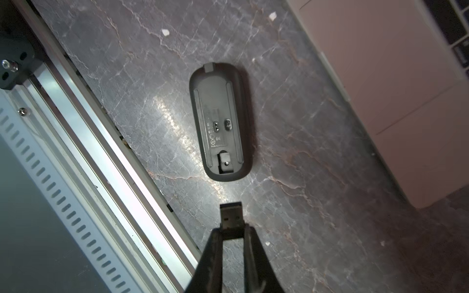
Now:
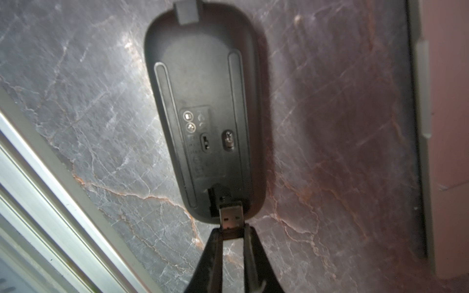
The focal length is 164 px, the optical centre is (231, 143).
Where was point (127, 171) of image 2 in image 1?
[176, 162]
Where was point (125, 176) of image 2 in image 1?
[175, 165]
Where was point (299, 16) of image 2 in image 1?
[254, 58]
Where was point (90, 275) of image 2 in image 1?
[155, 246]
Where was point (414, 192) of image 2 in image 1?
[365, 142]
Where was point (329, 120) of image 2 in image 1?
[287, 106]
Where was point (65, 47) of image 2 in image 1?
[145, 101]
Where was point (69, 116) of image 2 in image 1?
[146, 135]
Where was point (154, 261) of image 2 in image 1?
[196, 228]
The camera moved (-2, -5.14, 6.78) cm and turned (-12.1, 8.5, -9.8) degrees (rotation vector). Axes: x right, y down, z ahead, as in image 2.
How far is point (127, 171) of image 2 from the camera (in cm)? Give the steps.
Same point in image 1: (176, 162)
Lens distortion: small
Corrected for the turn = (176, 162) rotated by (12.1, -8.5, 9.8) degrees = (147, 115)
Shift in y = 115 - 171 = -56 px
Pixels from centre = 115 - 143 = -28 px
Depth = (focal length * move down - pixels from centre * move ahead) / shift = (164 * (-5.14) - (-28) * 6.78) / (-56) = (-842.96 - (-189.84)) / (-56) = -653.12 / (-56) = 11.7 cm
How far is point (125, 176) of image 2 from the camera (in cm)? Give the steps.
Same point in image 1: (175, 165)
Lens distortion: small
Corrected for the turn = (175, 165) rotated by (12.1, -8.5, 9.8) degrees = (146, 118)
Shift in y = 118 - 176 = -58 px
Pixels from centre = 118 - 143 = -25 px
Depth = (focal length * move down - pixels from centre * move ahead) / shift = (164 * (-5.14) - (-25) * 6.78) / (-58) = (-842.96 - (-169.5)) / (-58) = -673.46 / (-58) = 11.6 cm
